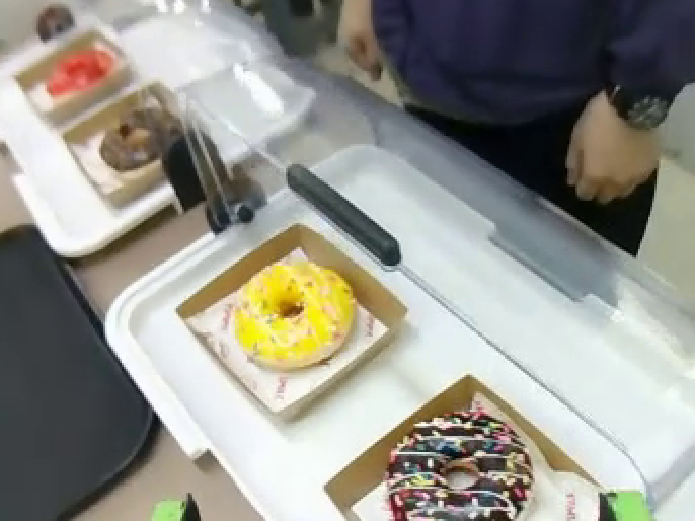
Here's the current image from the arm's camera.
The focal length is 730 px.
Let me know the depth of the surface at (272, 499). Roughly is fine. Write numbers in words. four hundred eighty-seven millimetres
What depth would a depth sensor at the camera report for the surface at (578, 517)? Roughly is fine. Write numbers in words. four hundred thirty millimetres
What distance is the surface at (548, 294) from the camera at? Roughly is fine. Write numbers in words. three hundred sixty-one millimetres
Which is more close to camera, the surface at (177, 211) or the surface at (641, 9)? the surface at (641, 9)
depth of the surface at (394, 276)
Roughly is fine. Write numbers in words. six hundred nine millimetres
How far is the surface at (61, 325) from me, looking through this camera? Roughly is fine. Write numbers in words. six hundred forty millimetres
